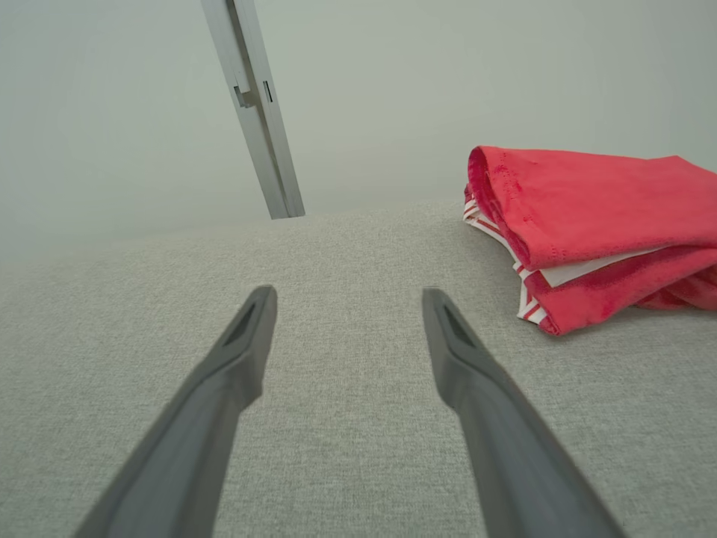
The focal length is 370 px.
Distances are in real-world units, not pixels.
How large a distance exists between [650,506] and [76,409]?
1.060 feet

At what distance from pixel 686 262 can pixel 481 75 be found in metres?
0.53

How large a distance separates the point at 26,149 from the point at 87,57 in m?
0.26

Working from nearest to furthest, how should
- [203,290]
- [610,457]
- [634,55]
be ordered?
[610,457]
[203,290]
[634,55]

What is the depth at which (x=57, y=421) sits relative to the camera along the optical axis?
23.1 cm

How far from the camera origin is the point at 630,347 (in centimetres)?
22.2

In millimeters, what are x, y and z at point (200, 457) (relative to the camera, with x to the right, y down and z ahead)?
(-27, 32, 62)

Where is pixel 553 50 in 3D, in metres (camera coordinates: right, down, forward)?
(0.318, -0.358, 0.612)

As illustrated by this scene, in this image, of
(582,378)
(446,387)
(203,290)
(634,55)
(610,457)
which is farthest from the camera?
(634,55)

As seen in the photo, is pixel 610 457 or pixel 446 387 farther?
pixel 610 457

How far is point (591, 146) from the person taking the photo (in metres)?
0.69

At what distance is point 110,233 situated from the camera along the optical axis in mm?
800

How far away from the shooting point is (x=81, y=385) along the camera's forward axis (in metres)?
0.25

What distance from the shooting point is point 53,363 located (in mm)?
276

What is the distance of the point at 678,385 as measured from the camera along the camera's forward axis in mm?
198

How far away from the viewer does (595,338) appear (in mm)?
230

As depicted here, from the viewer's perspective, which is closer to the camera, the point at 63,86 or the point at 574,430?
the point at 574,430

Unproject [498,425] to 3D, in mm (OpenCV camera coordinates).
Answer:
(26, 29, 69)

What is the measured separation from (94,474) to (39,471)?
0.132ft

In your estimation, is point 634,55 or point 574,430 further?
point 634,55

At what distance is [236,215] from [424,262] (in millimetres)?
568

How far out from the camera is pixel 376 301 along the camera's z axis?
0.923ft

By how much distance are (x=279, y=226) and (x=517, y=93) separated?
19.38 inches
